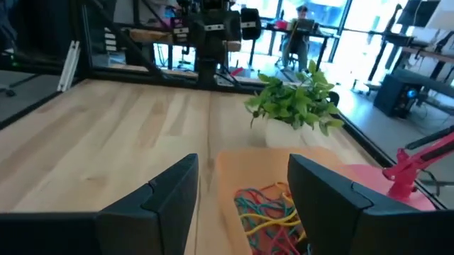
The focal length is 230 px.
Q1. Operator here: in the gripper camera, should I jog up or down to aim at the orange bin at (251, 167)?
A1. In the camera picture, the vertical way to aim at the orange bin is down.

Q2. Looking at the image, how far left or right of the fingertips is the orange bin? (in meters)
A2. Laterally, the orange bin lies away from the gripper tips by 0.028 m right.

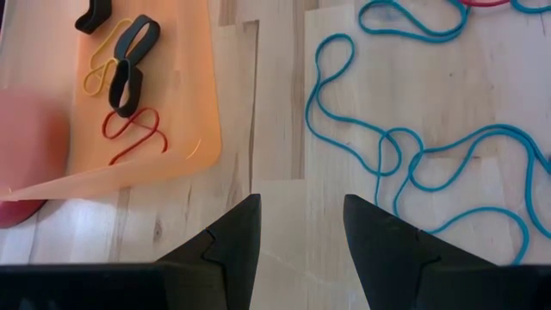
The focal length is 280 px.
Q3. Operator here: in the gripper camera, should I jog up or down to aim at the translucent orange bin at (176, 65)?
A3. In the camera picture, the vertical way to aim at the translucent orange bin is up.

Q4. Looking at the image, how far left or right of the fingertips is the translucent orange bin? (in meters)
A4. Laterally, the translucent orange bin lies away from the gripper tips by 0.112 m left.

